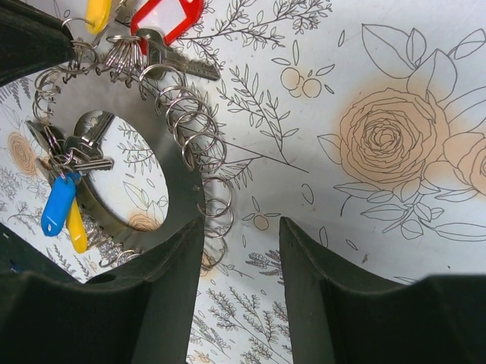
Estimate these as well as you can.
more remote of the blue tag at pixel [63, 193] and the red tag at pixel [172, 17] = blue tag
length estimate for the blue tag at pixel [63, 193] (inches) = 1.9
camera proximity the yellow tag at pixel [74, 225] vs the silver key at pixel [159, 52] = silver key
